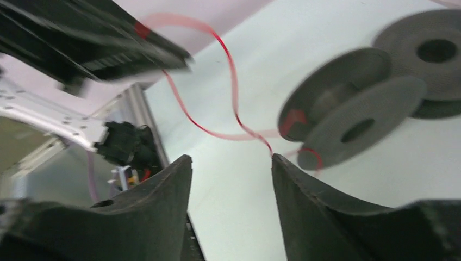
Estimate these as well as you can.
Input: Relative to where the hand is now, is the big spool located at (x=349, y=104) left or right?
Output: Looks like right.
Input: What is the depth value of the big spool located at (x=349, y=104)?
Output: About 26.5 cm from the camera.
Input: What forward distance along the gripper's axis separates the fingertips from the dark grey perforated spool located at (x=368, y=115)?
Output: Approx. 13.1 cm.
Input: Which direction and how far sideways to align the fingertips with the dark grey perforated spool located at (x=368, y=115)?
Output: From here, 18.2 cm right.
